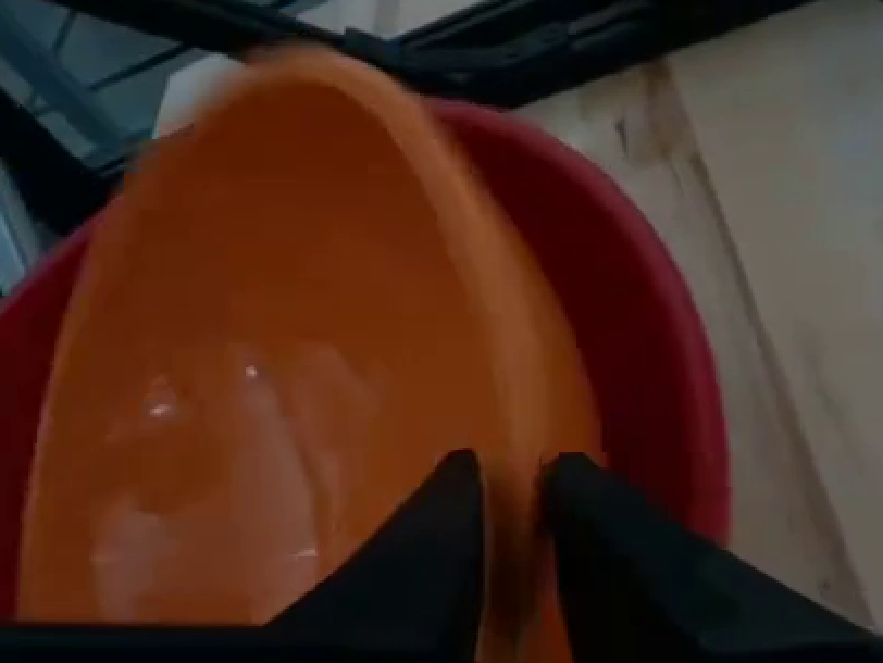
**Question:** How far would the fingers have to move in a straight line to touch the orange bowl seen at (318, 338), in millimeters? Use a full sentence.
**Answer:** The Euclidean distance from the gripper fingertips to the orange bowl seen at (318, 338) is 115 millimeters.

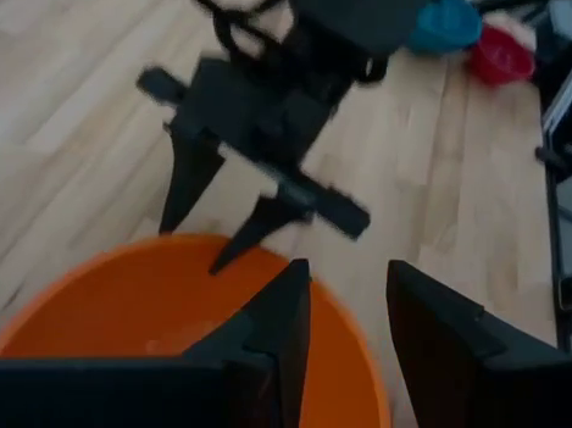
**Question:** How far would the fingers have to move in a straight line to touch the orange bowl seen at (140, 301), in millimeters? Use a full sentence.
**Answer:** The Euclidean distance from the gripper fingertips to the orange bowl seen at (140, 301) is 213 millimeters.

